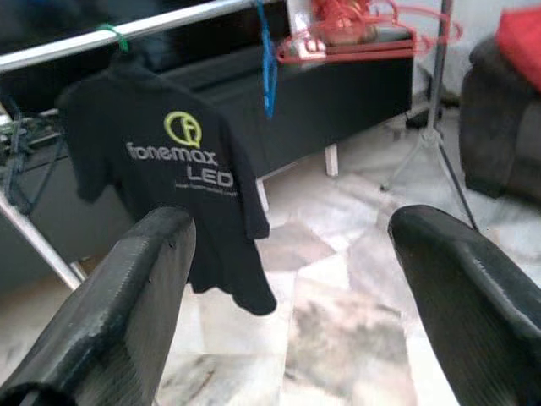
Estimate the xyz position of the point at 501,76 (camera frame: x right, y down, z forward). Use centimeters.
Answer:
(66.4, -38.1, 100.3)

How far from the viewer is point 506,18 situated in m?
0.88

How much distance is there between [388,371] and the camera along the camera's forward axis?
824 mm

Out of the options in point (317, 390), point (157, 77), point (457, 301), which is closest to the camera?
point (457, 301)

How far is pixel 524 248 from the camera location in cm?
104.4

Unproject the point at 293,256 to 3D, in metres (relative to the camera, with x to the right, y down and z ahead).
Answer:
(0.063, 0.178, 1.195)

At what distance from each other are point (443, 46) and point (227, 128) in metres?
0.72

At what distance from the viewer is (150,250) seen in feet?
0.23

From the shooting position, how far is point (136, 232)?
0.08 metres

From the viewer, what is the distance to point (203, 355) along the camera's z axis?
3.108 feet

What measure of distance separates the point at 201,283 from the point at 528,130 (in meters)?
1.02

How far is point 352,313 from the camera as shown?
3.177 feet

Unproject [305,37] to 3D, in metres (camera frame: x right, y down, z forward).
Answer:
(0.106, -0.598, 1.212)

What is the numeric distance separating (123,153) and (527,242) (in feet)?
3.82

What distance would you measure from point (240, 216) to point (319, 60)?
2.407ft

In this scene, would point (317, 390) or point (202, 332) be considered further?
point (202, 332)

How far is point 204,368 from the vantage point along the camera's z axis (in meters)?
0.92

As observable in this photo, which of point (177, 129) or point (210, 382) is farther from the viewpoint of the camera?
point (210, 382)

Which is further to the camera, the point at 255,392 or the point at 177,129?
the point at 255,392

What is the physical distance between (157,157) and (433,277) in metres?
0.61

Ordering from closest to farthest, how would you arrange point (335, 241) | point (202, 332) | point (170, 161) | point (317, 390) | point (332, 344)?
point (170, 161), point (317, 390), point (332, 344), point (202, 332), point (335, 241)

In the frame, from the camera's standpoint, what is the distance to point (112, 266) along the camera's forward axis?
0.07 metres

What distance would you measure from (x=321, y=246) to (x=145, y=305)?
1171mm
